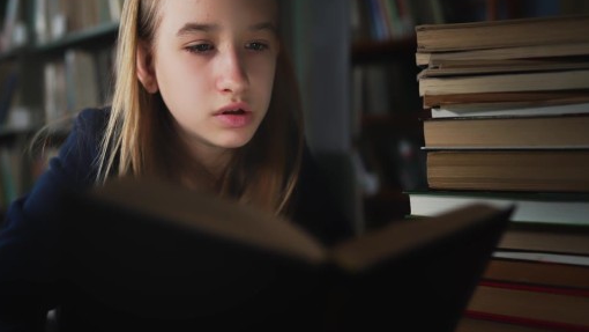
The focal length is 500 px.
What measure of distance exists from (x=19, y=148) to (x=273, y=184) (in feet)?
6.34

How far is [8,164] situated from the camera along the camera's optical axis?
2.33 meters

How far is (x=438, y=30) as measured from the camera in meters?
0.52

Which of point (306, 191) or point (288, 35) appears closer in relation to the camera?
point (306, 191)

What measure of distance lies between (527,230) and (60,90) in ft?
6.56

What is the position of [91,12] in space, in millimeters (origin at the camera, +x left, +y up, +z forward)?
(793, 601, 1905)

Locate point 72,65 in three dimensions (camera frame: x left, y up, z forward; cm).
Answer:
(89, 40, 195)

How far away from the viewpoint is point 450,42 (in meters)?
0.52

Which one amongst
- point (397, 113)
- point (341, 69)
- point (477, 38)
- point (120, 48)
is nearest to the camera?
point (477, 38)

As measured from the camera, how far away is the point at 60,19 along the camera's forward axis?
2.00 m

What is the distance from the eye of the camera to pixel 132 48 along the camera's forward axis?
728 millimetres

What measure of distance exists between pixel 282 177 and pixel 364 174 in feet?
4.55

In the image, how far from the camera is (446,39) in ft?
1.70

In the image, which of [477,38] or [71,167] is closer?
[477,38]

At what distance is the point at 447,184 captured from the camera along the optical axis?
1.74 ft

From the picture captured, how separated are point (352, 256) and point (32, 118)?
2.32 metres

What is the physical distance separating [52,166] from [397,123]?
58.9 inches

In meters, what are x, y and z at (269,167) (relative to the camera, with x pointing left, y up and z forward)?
(0.04, 0.00, 0.81)

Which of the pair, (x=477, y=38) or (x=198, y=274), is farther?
(x=477, y=38)

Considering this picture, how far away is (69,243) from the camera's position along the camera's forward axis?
265 millimetres

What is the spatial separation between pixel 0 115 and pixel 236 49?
2.23 m

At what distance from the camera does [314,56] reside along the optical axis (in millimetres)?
1171

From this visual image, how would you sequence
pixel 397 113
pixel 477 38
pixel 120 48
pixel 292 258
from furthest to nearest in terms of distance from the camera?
1. pixel 397 113
2. pixel 120 48
3. pixel 477 38
4. pixel 292 258
